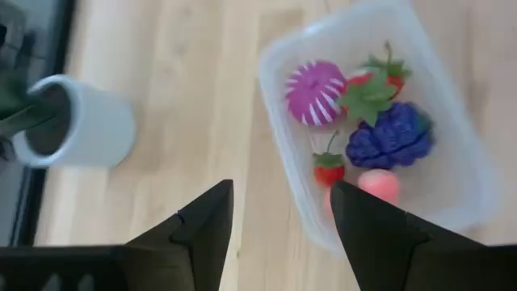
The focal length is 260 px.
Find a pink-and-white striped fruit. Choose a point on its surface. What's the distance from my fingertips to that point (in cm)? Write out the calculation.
Where the fingertips would meet: pixel (284, 193), depth ≈ 11.0 cm
Pink-and-white striped fruit: pixel (317, 81), depth ≈ 20.7 cm
Forward = object depth - fingertip depth = 20.7 - 11.0 = 9.7 cm
Right of the fingertips ≈ 3.5 cm
Down from the fingertips ≈ -7.2 cm
Total distance = sqrt(forward^2 + right^2 + down^2) = sqrt(9.7^2 + 3.5^2 + (-7.2)^2) = 12.6 cm
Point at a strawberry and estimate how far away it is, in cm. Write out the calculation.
Location: (329, 162)
Edge pixels: (314, 160), (343, 157)
Apparent span = sqrt((343 - 314)^2 + (160 - 157)^2) = 29 px
True span ≈ 2.4 cm
Depth = focal length * true span / apparent span = 260 * 2.4 / 29 = 21.5 cm
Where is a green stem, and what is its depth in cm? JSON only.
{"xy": [336, 132], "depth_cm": 24.0}
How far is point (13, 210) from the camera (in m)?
0.347
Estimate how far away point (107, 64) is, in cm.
35.3
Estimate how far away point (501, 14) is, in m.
0.211
